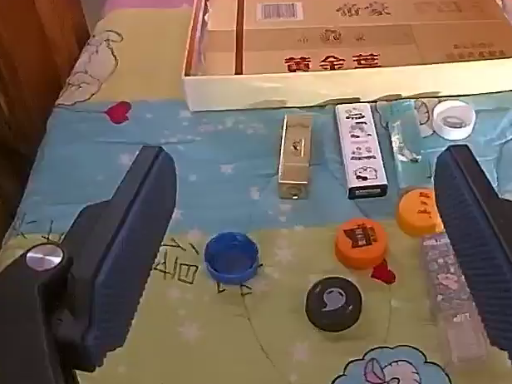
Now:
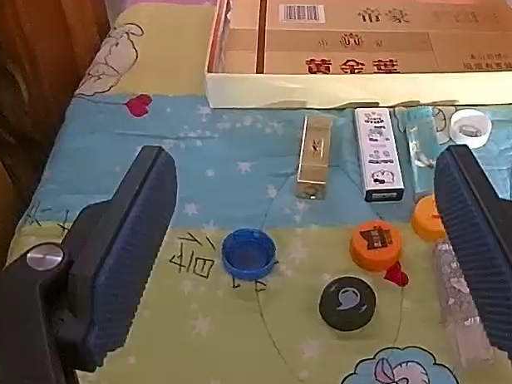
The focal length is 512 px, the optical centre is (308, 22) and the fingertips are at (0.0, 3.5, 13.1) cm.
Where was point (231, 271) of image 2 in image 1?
[215, 276]
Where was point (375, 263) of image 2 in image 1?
[361, 262]
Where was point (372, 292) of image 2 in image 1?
[359, 292]
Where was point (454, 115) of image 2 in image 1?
[437, 107]
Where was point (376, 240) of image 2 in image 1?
[360, 238]
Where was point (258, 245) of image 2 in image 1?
[242, 248]
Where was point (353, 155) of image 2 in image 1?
[335, 153]
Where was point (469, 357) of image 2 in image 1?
[461, 354]
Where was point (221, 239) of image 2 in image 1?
[204, 244]
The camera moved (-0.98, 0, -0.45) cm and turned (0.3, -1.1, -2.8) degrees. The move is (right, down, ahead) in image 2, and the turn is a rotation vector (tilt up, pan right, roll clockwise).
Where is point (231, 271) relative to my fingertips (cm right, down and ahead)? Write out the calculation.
Same point in image 1: (215, 276)
Lens distortion: too large to triangulate
Depth by eye ≈ 25.5 cm
Right of the camera ≈ -4.2 cm
Down from the camera ≈ 13.7 cm
Offset = (right, down, depth) - fingertips = (-4.2, 13.7, 25.5) - (0.0, 3.5, 13.1) = (-4.2, 10.2, 12.4) cm
Between the fingers? no
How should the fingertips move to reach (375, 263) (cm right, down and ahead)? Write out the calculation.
Same point in image 1: (361, 262)
Lens distortion: too large to triangulate
Depth by eye ≈ 26.4 cm
Right of the camera ≈ 3.8 cm
Down from the camera ≈ 13.6 cm
Offset = (right, down, depth) - fingertips = (3.8, 13.6, 26.4) - (0.0, 3.5, 13.1) = (3.8, 10.1, 13.3) cm
Between the fingers? no
